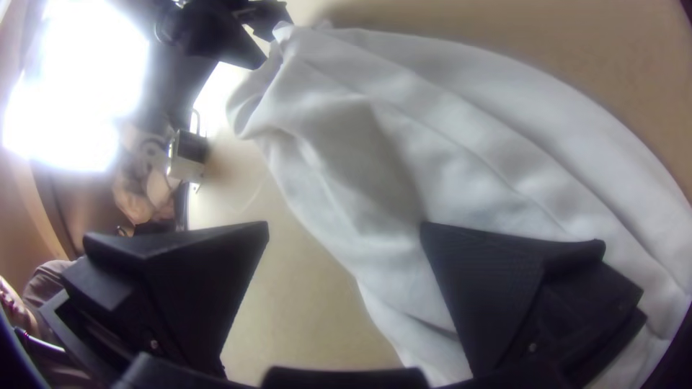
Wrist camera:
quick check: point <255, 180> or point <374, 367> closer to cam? point <374, 367>
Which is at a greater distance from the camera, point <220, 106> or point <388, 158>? point <220, 106>
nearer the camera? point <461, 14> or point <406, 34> point <461, 14>
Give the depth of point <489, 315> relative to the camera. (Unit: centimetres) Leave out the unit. 5.4
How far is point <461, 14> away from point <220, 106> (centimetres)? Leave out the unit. 39.6
